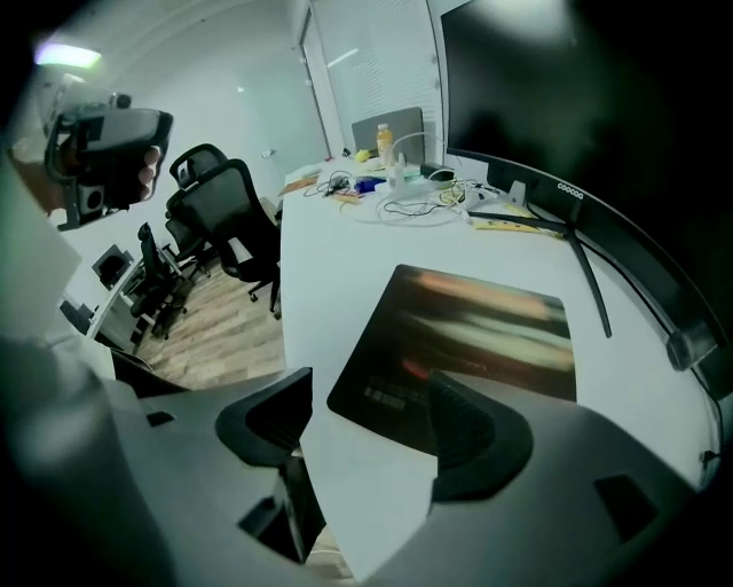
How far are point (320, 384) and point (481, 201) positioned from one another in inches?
18.71

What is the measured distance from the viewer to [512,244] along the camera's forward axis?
0.238 meters

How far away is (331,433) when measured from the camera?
12.8 centimetres

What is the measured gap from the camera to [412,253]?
265 millimetres

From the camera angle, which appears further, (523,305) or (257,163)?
(257,163)

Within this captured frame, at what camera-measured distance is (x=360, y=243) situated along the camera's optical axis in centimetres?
30.9

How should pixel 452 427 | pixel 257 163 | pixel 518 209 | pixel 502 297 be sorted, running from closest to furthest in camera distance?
pixel 452 427 < pixel 502 297 < pixel 518 209 < pixel 257 163

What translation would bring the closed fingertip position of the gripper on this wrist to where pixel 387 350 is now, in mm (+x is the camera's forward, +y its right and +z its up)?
(65, 28, -8)

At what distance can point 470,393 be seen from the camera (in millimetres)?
62

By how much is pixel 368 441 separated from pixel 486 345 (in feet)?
0.471

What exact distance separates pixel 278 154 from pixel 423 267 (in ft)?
9.111

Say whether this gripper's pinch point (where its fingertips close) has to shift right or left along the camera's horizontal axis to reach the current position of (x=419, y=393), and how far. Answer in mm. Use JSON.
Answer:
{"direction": "right", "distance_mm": 54}

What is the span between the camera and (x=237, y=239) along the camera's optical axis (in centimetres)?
80.9

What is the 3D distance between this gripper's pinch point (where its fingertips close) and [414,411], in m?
0.073

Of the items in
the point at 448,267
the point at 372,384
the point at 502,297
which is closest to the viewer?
the point at 372,384

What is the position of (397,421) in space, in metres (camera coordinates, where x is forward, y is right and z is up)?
(0.126, 0.026, -0.111)

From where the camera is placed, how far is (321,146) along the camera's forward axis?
6.334 ft

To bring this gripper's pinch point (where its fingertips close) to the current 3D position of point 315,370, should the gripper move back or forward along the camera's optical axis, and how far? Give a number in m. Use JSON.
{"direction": "forward", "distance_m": 0.065}

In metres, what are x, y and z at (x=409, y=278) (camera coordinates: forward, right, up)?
(0.231, 0.057, 0.018)

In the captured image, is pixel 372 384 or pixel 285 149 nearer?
pixel 372 384

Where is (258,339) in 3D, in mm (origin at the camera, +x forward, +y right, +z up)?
(1114, -793, -355)

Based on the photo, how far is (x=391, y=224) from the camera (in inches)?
13.21

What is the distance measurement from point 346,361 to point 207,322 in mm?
1949

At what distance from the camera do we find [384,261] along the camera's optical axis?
26.5 centimetres

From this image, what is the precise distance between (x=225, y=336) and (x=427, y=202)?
1670 mm

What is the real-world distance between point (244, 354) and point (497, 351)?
1410 millimetres

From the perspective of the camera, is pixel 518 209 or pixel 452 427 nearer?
pixel 452 427
